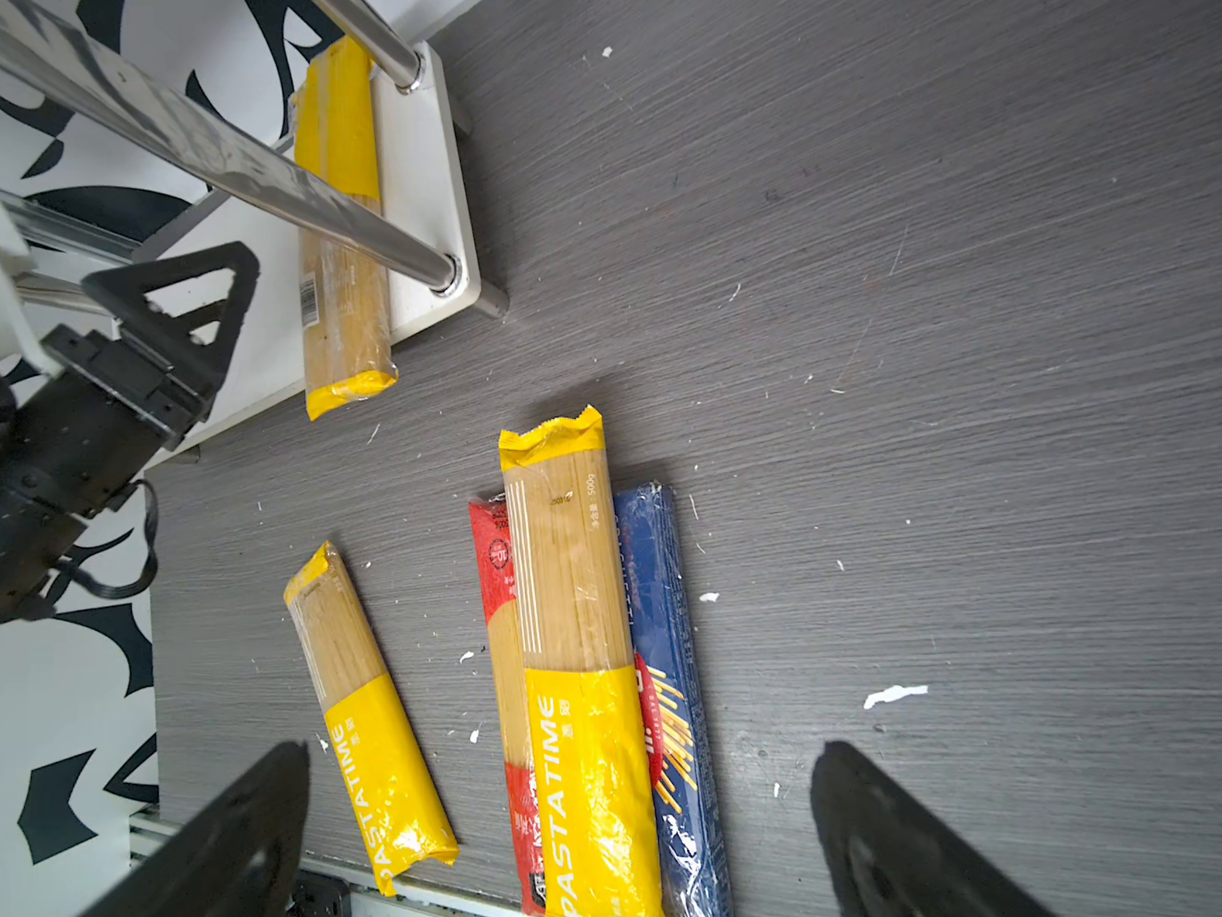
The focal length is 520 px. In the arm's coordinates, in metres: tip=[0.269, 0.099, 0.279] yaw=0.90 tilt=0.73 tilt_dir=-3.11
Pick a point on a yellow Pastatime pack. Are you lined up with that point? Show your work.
Yellow Pastatime pack: pixel (595, 808)
Spot straight below the gripper: (793, 584)
Gap right in the picture ~ -0.108 m
Gap up in the picture ~ -0.128 m
Picture right, in the arm's axes = (cos(yaw), sin(yaw)) = (cos(0.90), sin(0.90)) = (0.622, 0.783)
Picture up, in the arm's axes = (-sin(yaw), cos(yaw)) = (-0.783, 0.622)
Move = gap right * picture right + gap up * picture up = -0.108 * (0.622, 0.783) + (-0.128) * (-0.783, 0.622) = (0.033, -0.164) m
Goal = tip + move = (0.269, 0.099) + (0.033, -0.164) = (0.302, -0.065) m
Length of the move = sqrt(0.033**2 + (-0.164)**2) = 0.167 m
Lined up (within 0.02 m)? 0.167 >= 0.02, so no
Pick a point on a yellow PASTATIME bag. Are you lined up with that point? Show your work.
Yellow PASTATIME bag: pixel (389, 785)
Spot straight below the gripper: (793, 584)
Gap right in the picture ~ -0.325 m
Gap up in the picture ~ -0.180 m
Picture right, in the arm's axes = (cos(yaw), sin(yaw)) = (cos(0.90), sin(0.90)) = (0.622, 0.783)
Picture up, in the arm's axes = (-sin(yaw), cos(yaw)) = (-0.783, 0.622)
Move = gap right * picture right + gap up * picture up = -0.325 * (0.622, 0.783) + (-0.180) * (-0.783, 0.622) = (-0.061, -0.366) m
Goal = tip + move = (0.269, 0.099) + (-0.061, -0.366) = (0.208, -0.267) m
Length of the move = sqrt((-0.061)**2 + (-0.366)**2) = 0.371 m
Lined up (within 0.02 m)? 0.371 >= 0.02, so no
